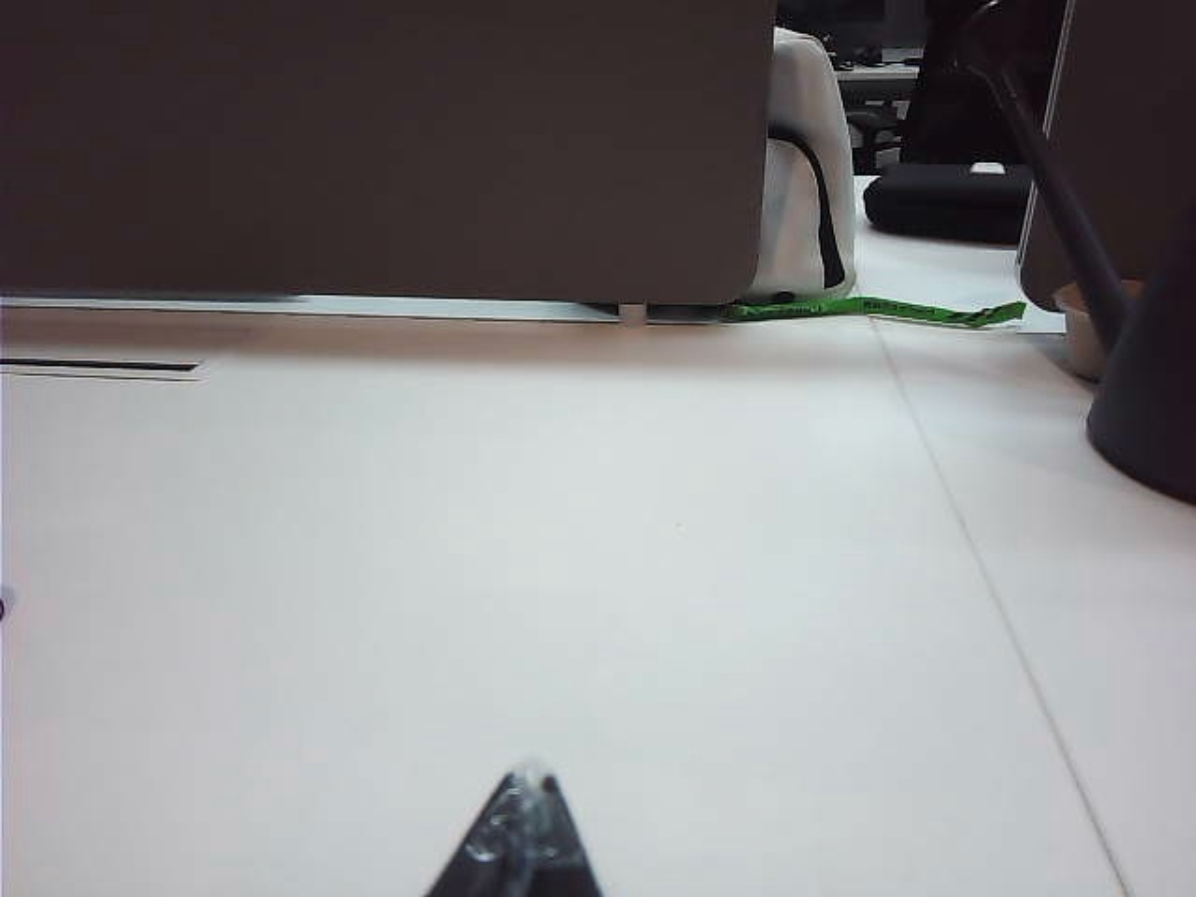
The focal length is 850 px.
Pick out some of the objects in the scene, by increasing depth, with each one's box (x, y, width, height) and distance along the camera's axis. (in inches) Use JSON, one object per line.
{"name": "black watering can", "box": [957, 0, 239, 503], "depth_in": 18.5}
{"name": "beige bowl", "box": [1052, 280, 92, 101], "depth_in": 23.3}
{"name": "white bag", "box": [748, 28, 108, 273], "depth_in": 28.5}
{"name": "green lanyard", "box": [723, 295, 303, 34], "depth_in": 28.8}
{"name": "black office chair", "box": [845, 101, 59, 73], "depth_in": 131.8}

